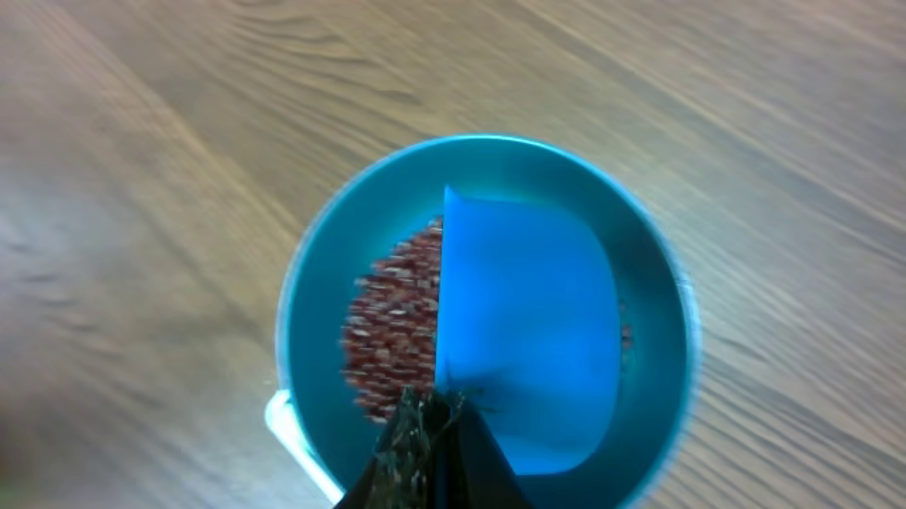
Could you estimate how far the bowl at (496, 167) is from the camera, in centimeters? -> 20.9 cm or so.
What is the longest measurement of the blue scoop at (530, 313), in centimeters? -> Around 7.1 cm, longest side.
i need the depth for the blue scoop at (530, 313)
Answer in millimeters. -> It's about 109 mm away.
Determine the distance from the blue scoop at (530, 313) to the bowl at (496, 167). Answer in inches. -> 4.5 in
